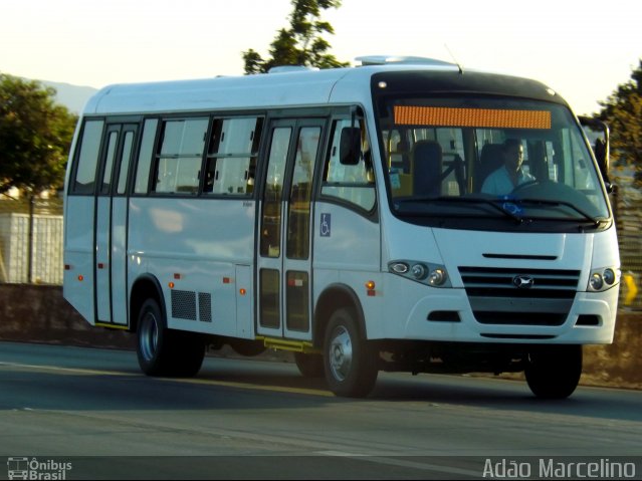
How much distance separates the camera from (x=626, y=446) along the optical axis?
36.7ft

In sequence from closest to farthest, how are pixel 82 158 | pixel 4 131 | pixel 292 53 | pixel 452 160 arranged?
1. pixel 452 160
2. pixel 82 158
3. pixel 292 53
4. pixel 4 131

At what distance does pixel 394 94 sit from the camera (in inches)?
572

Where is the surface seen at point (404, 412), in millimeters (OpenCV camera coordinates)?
(698, 1438, 13399)

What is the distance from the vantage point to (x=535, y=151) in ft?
48.4

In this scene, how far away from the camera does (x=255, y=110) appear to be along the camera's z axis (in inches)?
648

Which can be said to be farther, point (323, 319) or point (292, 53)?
point (292, 53)

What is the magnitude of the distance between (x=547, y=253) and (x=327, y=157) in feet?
7.67

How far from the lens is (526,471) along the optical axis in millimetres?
9649

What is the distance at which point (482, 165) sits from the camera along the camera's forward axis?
1441cm

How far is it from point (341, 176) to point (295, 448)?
14.9 feet

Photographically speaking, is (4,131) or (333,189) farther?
(4,131)

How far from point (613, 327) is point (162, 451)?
5545mm

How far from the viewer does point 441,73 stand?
14883 mm

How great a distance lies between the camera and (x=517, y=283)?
1395 cm

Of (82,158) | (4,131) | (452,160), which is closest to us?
(452,160)

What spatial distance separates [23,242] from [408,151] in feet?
44.0

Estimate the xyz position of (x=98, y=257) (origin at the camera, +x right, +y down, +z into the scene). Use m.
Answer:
(-2.66, 0.20, 19.17)

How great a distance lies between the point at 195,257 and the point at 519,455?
24.2 ft

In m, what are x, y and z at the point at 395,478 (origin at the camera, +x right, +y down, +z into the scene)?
(0.43, 1.37, 9.18)

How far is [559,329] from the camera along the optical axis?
46.5 feet

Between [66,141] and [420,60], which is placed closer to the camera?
[420,60]

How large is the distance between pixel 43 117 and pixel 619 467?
37606 mm
